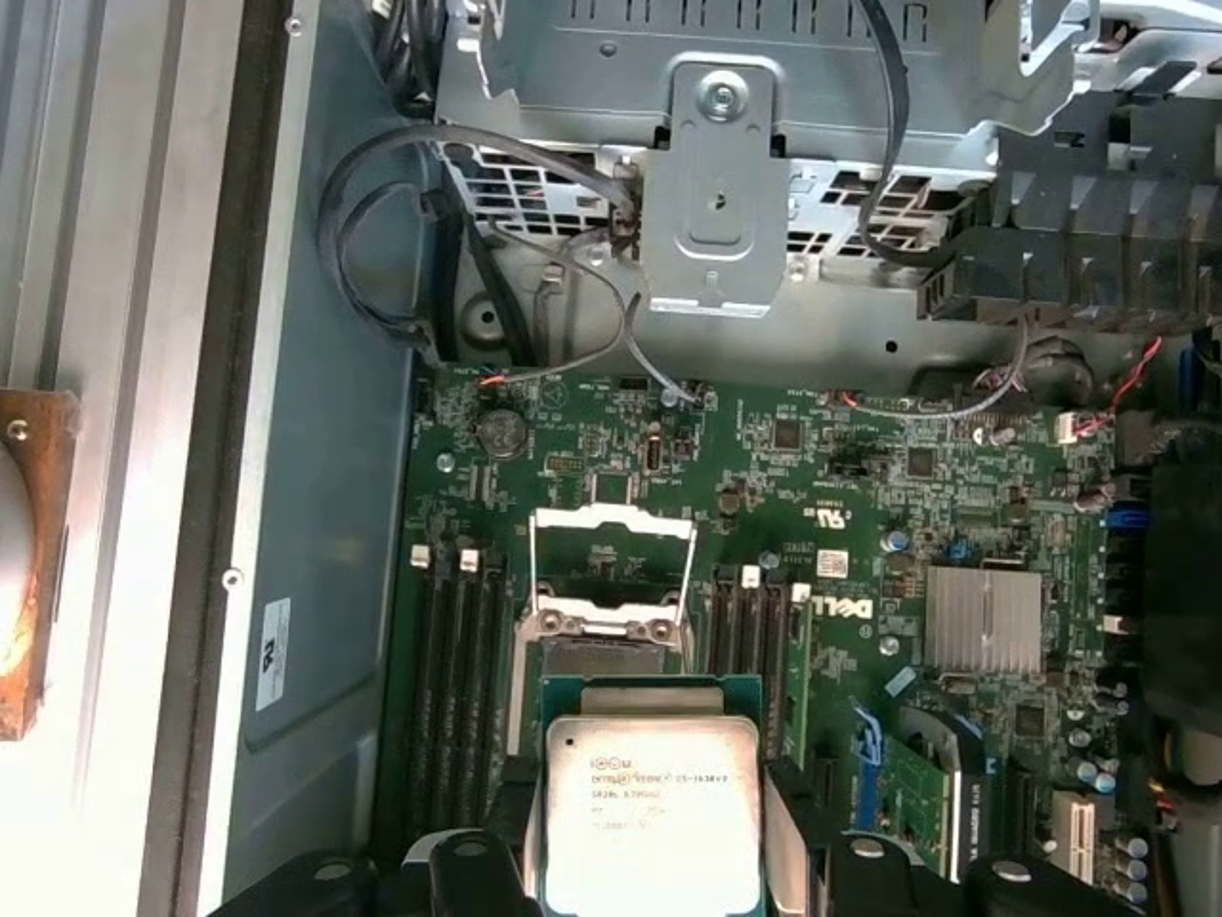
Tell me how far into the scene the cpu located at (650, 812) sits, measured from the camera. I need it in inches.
~5.7 in
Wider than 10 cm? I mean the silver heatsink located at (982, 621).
no
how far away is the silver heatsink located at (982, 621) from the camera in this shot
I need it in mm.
~311 mm
